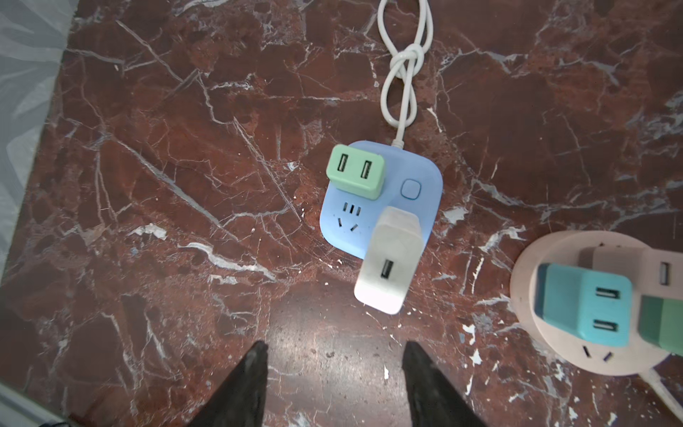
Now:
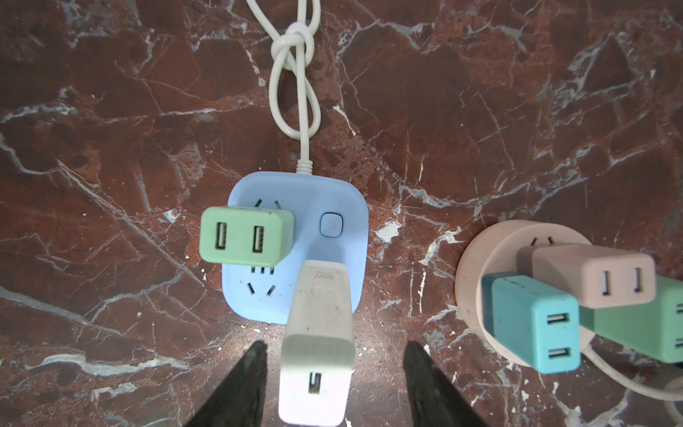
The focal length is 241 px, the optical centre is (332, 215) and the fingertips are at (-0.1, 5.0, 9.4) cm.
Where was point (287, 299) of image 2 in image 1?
[364, 236]
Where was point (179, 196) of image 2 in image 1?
[300, 153]
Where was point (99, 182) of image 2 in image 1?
[253, 134]
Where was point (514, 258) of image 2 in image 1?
[576, 255]
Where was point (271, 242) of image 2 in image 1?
[373, 173]
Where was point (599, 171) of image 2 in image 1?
out of view
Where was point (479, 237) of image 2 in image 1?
[542, 238]
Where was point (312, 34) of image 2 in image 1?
[423, 53]
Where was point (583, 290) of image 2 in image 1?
[639, 276]
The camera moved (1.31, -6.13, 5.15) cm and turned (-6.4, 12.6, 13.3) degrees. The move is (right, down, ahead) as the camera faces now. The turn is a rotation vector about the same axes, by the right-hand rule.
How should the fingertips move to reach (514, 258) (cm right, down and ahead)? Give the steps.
In image 1: (576, 255)
Lens distortion: small
Corrected for the turn = (576, 255) rotated by (6.4, -12.6, -13.3) degrees = (487, 181)
Parallax in y = 181 − 258 = -77 px
Pixels from centre = 181 − 215 = -34 px
Depth = (focal length × move down − pixels from centre × move ahead) ÷ parallax = (241 × (-6.13) − (-34) × 5.15) ÷ (-77) = (-1477.33 − (-175.1)) ÷ (-77) = -1302.23 ÷ (-77) = 16.9 cm
Right of the camera = (x − centre x) × depth ÷ focal length = (514 − 332) × 16.9 ÷ 241 = 12.8 cm
Down from the camera = (y − centre y) × depth ÷ focal length = (258 − 215) × 16.9 ÷ 241 = 3.0 cm
From the fingertips = (right, down, depth) − fingertips = (12.8, 3.0, 16.9) − (-0.1, 5.0, 9.4) = (12.9, -2.0, 7.5) cm
Between the fingers? no
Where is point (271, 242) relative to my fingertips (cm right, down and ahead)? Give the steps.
In image 1: (373, 173)
Lens distortion: small
Corrected for the turn = (373, 173) rotated by (6.4, -12.6, -13.3) degrees = (306, 143)
Parallax in y = 143 − 242 = -99 px
Pixels from centre = 143 − 215 = -72 px
Depth = (focal length × move down − pixels from centre × move ahead) ÷ parallax = (241 × (-6.13) − (-72) × 5.15) ÷ (-99) = (-1477.33 − (-370.8)) ÷ (-99) = -1106.53 ÷ (-99) = 11.2 cm
Right of the camera = (x − centre x) × depth ÷ focal length = (271 − 332) × 11.2 ÷ 241 = -2.8 cm
Down from the camera = (y − centre y) × depth ÷ focal length = (242 − 215) × 11.2 ÷ 241 = 1.3 cm
From the fingertips = (right, down, depth) − fingertips = (-2.8, 1.3, 11.2) − (-0.1, 5.0, 9.4) = (-2.7, -3.7, 1.8) cm
Between the fingers? no
